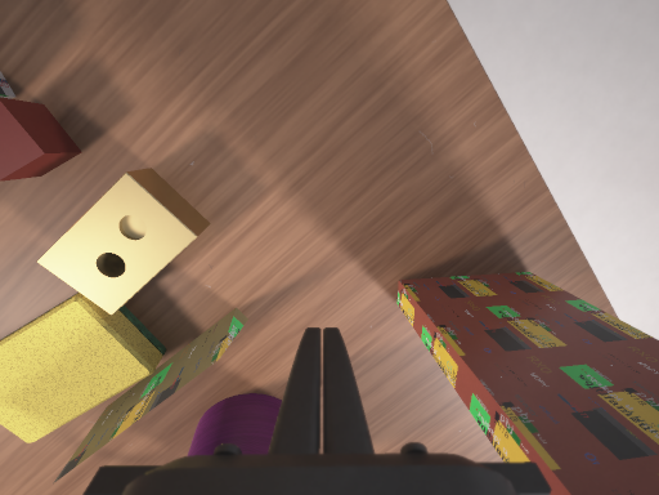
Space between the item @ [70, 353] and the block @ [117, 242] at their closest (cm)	0.9
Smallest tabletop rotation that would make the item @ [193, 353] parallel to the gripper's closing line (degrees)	38
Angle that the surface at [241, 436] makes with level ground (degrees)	90
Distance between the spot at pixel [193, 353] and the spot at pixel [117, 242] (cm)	8.5
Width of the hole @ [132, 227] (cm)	1.4
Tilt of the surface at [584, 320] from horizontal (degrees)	90
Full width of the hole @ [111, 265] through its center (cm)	1.5
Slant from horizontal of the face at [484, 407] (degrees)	90
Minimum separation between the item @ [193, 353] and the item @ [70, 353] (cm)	0.6
